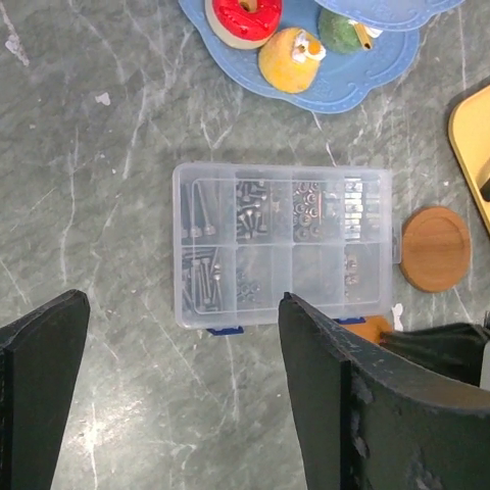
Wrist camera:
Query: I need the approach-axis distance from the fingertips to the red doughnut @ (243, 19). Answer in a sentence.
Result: To be level with the red doughnut @ (243, 19), the gripper must still advance 30.3 cm.
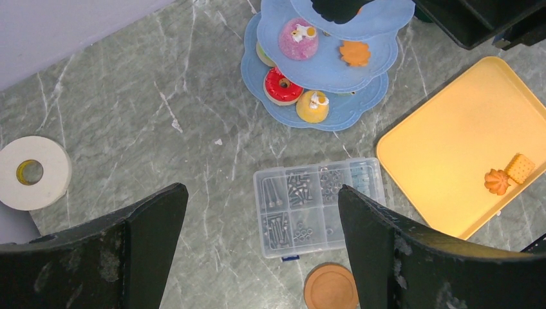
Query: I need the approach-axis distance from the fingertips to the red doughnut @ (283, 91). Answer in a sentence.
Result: To be level with the red doughnut @ (283, 91), the gripper must still advance 29.2 cm.
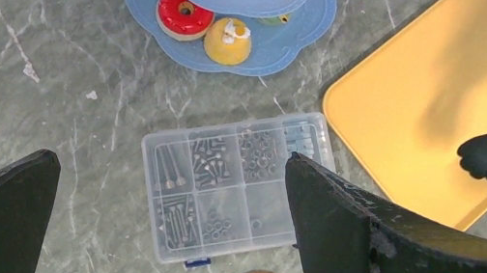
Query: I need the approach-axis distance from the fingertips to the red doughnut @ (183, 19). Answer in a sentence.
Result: To be level with the red doughnut @ (183, 19), the gripper must still advance 30.1 cm.
